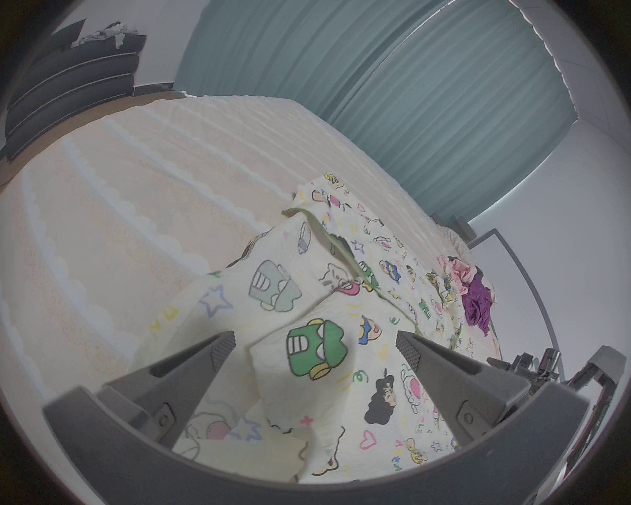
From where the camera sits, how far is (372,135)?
3.833 ft

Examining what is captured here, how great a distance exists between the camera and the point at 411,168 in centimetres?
129.0

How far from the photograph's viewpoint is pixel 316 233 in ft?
0.681

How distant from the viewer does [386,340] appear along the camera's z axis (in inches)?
7.59

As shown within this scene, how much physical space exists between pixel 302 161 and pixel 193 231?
289 mm

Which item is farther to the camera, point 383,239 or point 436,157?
point 436,157

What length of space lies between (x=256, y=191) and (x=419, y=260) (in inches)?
18.17

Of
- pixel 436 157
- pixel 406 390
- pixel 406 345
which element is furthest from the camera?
pixel 436 157

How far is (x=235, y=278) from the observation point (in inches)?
5.05

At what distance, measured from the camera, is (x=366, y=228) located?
0.331 m

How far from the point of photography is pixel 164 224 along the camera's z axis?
0.390 feet

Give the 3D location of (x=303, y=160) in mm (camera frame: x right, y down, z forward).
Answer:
(-25, -204, 351)

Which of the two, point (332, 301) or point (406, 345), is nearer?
point (406, 345)

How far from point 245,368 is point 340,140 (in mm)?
941

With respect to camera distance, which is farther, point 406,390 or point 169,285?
point 406,390

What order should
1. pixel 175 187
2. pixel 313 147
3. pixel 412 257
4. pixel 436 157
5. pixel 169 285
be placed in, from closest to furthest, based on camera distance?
1. pixel 169 285
2. pixel 175 187
3. pixel 412 257
4. pixel 313 147
5. pixel 436 157

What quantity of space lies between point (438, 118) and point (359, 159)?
100.2 centimetres

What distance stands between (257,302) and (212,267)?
1.90 inches

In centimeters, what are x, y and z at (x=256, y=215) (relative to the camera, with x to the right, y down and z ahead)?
(-6.7, -4.2, 18.7)

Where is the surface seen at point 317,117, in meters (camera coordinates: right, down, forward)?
(0.018, -0.823, 0.874)

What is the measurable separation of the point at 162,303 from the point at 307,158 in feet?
1.275

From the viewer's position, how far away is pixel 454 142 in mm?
1020

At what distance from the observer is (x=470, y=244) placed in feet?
4.360
